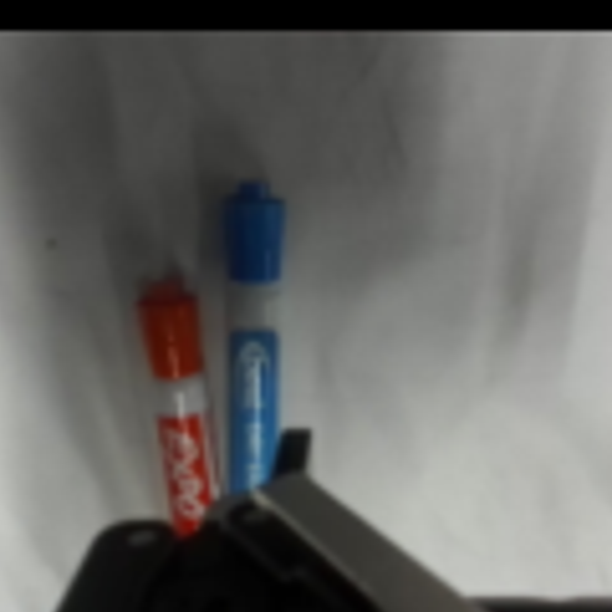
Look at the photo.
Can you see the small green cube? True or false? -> False.
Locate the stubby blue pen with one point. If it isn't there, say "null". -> (257, 339)
